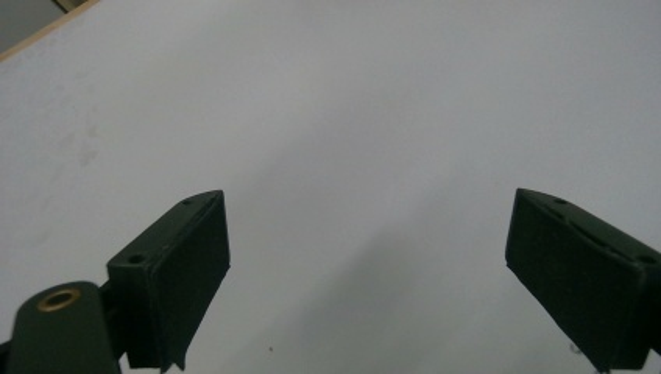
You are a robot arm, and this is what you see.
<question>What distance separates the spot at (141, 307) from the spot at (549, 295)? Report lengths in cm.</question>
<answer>Roughly 9.0 cm.</answer>
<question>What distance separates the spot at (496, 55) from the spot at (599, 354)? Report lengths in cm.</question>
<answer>Roughly 16.2 cm.</answer>
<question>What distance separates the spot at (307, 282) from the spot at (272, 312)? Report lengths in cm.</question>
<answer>Roughly 2.0 cm.</answer>
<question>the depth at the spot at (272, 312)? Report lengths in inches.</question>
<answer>Around 5.9 in.</answer>
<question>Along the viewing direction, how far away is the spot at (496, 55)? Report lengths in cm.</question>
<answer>Close to 18.4 cm.</answer>
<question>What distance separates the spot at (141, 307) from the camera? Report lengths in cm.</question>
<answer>Estimated at 6.3 cm.</answer>
